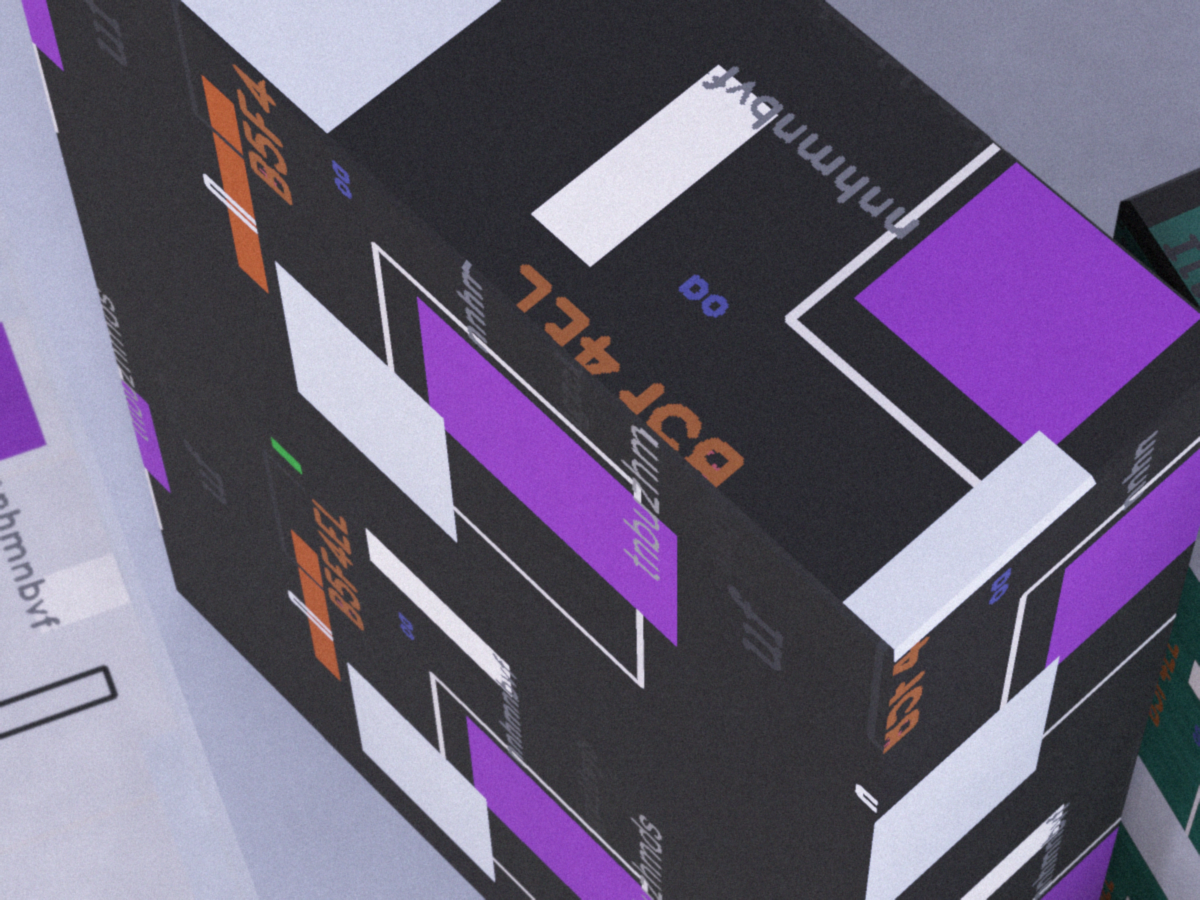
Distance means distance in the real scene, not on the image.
range pixel (763, 162) to pixel (516, 53): 1.3 in.
nearer to lens (pixel (1160, 247) / pixel (585, 882)): Pixel (1160, 247).
more distant: pixel (516, 53) or pixel (502, 893): Pixel (502, 893).
pixel (763, 162) z-depth: 16.5 in.
estimated 3D distance, pixel (804, 717) to pixel (1160, 247): 2.7 in.
pixel (804, 717) camera range: 16.6 in.
pixel (1011, 761) distance to camera: 17.9 in.
